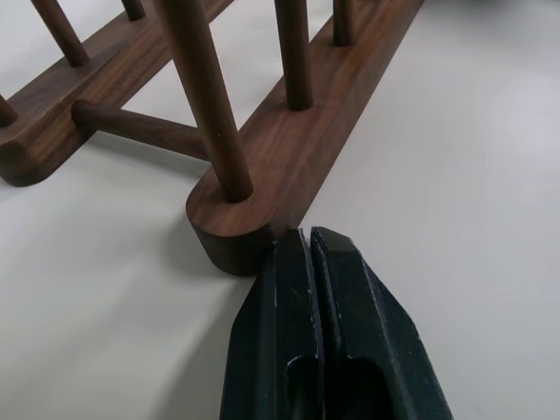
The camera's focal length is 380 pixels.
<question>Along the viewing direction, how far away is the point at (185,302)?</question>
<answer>about 100 millimeters</answer>
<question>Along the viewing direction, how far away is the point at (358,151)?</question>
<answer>about 129 millimeters</answer>
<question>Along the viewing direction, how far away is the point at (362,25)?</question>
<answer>about 143 millimeters</answer>
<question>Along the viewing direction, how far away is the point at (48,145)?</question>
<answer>about 135 millimeters</answer>
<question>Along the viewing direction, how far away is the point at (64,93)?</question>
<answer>about 140 millimeters</answer>
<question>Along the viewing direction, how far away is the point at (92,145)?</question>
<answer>about 148 millimeters</answer>
